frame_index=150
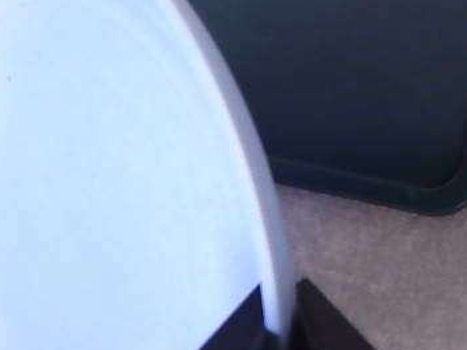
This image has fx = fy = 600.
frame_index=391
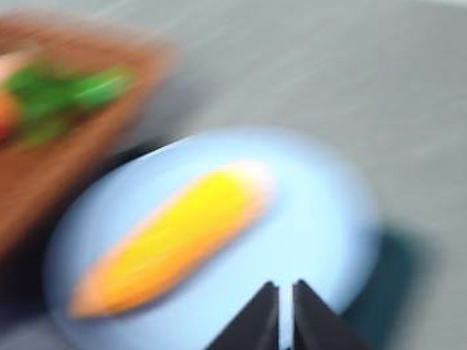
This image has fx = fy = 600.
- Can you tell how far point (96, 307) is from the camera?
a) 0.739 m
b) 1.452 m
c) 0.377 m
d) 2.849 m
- c
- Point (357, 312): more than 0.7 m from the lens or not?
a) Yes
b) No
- b
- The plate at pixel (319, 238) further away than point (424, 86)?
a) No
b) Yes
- a
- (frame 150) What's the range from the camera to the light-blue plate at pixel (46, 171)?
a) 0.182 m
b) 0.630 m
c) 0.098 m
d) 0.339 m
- a
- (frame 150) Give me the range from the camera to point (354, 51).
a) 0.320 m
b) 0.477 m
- a
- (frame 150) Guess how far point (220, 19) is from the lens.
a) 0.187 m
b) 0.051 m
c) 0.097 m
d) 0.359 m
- d
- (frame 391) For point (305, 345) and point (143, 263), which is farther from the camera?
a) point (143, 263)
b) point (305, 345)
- a
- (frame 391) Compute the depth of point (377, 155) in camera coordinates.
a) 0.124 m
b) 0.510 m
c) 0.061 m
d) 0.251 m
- b
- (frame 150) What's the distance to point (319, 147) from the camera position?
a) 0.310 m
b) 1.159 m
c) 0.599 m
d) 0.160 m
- a
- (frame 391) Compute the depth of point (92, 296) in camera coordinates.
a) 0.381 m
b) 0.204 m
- a
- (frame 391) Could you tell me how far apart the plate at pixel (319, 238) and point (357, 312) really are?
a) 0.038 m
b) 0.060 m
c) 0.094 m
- b
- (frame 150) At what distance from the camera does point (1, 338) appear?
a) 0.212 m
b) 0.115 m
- a
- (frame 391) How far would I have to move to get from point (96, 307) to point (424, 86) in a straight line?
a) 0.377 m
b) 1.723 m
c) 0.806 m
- a
